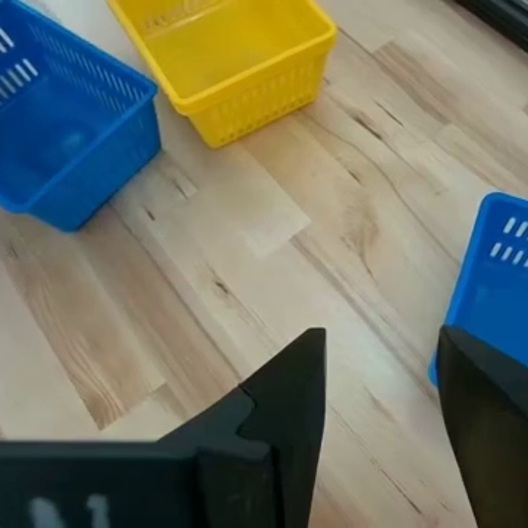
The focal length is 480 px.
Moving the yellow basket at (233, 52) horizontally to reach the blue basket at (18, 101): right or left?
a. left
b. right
a
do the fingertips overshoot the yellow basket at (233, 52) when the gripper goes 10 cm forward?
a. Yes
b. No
b
